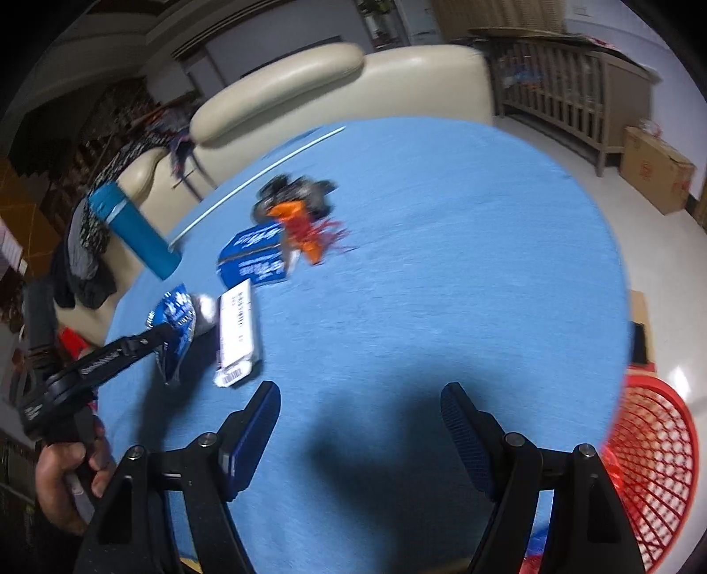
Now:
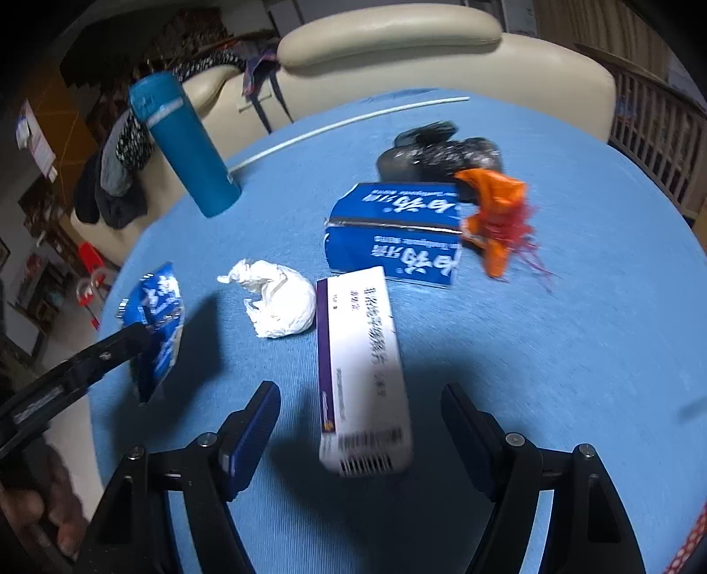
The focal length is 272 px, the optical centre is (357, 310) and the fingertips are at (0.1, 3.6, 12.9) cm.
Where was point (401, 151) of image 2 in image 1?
[261, 203]
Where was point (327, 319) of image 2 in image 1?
[220, 315]
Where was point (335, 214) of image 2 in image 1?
[221, 257]
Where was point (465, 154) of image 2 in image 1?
[293, 192]
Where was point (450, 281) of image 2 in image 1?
[286, 275]
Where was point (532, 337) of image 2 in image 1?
[334, 290]
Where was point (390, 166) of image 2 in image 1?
[257, 214]
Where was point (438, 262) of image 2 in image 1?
[272, 267]
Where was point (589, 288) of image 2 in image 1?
[390, 245]
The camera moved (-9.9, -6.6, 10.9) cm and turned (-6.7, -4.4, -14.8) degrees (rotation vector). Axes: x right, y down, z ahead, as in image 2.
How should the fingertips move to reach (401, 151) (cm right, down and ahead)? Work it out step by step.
In image 1: (261, 203)
Lens distortion: too large to triangulate
Estimated depth ~ 21.1 cm
Right of the camera ~ 4.0 cm
Down from the camera ~ -14.2 cm
From the fingertips = (right, down, depth) - fingertips = (4.0, -14.2, 21.1) - (0.1, 3.6, 12.9) = (3.9, -17.8, 8.2) cm
Would closing now pinch that exact spot? no
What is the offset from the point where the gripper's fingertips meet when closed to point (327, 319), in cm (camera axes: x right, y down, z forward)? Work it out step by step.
In image 1: (220, 315)
Lens distortion: too large to triangulate
Estimated depth ~ 15.9 cm
Right of the camera = (x - centre x) * depth / focal length = (327 - 357) * 15.9 / 272 = -1.8 cm
Down from the camera = (y - centre y) * depth / focal length = (319 - 310) * 15.9 / 272 = 0.5 cm
From the fingertips = (right, down, depth) - fingertips = (-1.8, 0.5, 15.9) - (0.1, 3.6, 12.9) = (-1.9, -3.1, 3.0) cm
Would closing now pinch that exact spot? no
